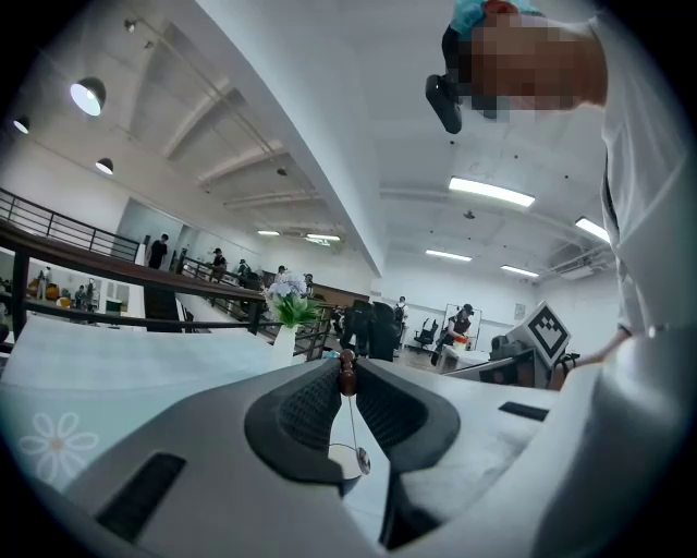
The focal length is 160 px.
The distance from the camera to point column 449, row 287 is 197in.
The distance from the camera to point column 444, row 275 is 201in.
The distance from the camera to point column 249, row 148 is 105in.
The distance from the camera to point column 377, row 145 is 90in.
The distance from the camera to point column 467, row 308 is 94in.
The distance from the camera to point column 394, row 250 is 223in.
